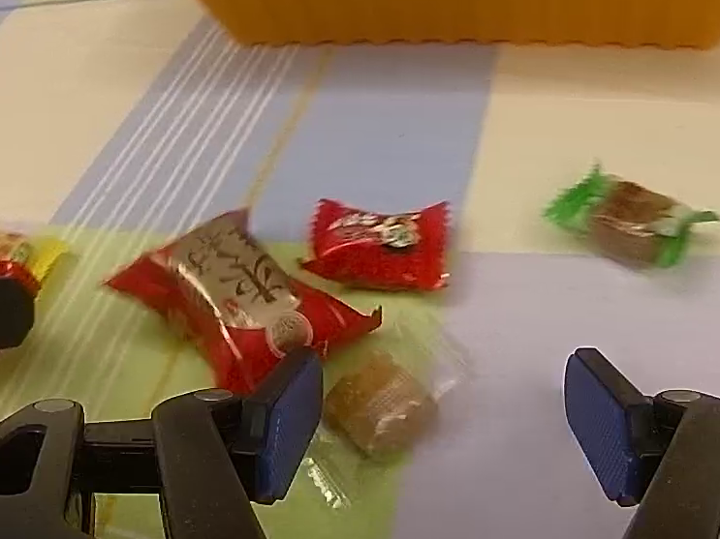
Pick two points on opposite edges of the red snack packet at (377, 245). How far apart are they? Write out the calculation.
True size ~ 3.7 cm
Endpoints: (310, 242), (445, 248)
Size in pixels = sqrt((445 - 310)**2 + (248 - 242)**2) = 135 px
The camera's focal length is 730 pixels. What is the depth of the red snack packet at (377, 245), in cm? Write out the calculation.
Depth = focal length * true size / size in pixels = 730 * 3.7 / 135 = 20.0 cm
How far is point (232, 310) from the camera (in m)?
0.166
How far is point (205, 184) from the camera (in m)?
0.243
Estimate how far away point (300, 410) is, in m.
0.110
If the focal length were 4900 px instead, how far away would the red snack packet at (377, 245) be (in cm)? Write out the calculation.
Depth = focal length * true size / size in pixels = 4900 * 3.7 / 135 = 134.3 cm
